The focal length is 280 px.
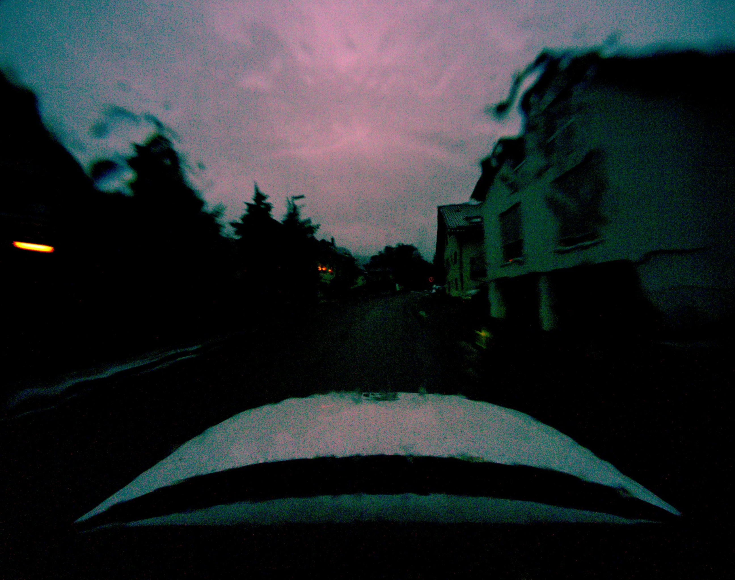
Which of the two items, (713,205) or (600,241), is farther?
(600,241)

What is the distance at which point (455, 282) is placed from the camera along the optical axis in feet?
89.4

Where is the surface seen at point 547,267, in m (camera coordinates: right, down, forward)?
(5.91, -0.70, 9.28)

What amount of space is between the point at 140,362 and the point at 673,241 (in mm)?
11188

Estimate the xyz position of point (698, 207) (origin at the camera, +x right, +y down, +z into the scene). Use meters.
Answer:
(6.19, -1.53, 5.23)

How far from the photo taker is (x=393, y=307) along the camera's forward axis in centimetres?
2185

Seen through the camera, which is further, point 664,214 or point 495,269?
point 495,269

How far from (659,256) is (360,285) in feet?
145

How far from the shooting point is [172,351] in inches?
263

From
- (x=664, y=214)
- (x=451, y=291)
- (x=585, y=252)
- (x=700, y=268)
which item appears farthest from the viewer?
(x=451, y=291)

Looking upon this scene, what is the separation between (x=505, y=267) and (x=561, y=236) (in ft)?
11.2

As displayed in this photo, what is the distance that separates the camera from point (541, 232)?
9572 mm

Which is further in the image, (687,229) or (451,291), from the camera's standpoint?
(451,291)

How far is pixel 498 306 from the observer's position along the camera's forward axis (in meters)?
13.1

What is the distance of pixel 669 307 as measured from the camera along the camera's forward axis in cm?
565

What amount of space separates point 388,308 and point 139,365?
55.2 ft

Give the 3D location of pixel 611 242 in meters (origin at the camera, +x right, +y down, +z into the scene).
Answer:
(5.95, -1.12, 6.86)

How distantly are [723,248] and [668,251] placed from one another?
0.72 meters

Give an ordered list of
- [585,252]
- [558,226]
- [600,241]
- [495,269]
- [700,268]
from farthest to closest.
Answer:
1. [495,269]
2. [558,226]
3. [585,252]
4. [600,241]
5. [700,268]

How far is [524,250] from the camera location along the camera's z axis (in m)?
10.6

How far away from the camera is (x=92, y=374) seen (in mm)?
4885

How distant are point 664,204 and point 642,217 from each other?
48cm

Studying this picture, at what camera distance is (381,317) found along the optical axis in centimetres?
1484
